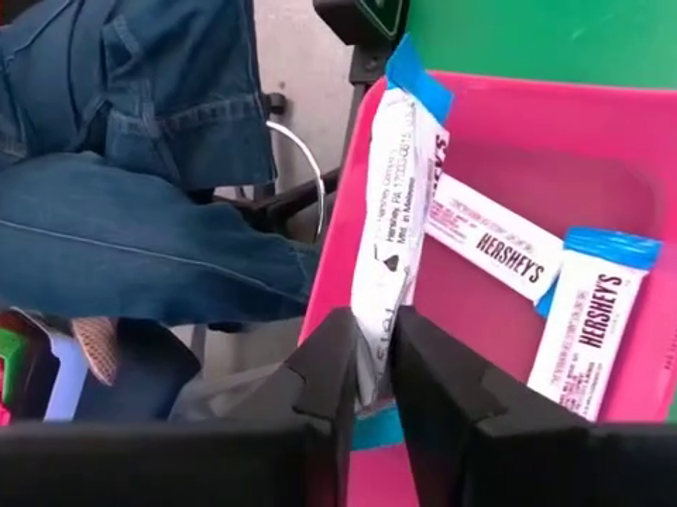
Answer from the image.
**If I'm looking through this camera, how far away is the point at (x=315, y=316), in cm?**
19.7 cm

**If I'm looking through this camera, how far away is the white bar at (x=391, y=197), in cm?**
9.7 cm

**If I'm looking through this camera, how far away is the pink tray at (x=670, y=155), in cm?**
17.1 cm

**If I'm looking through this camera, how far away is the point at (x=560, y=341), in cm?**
19.7 cm

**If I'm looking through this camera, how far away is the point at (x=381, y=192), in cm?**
9.8 cm

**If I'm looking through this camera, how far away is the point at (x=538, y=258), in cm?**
20.4 cm

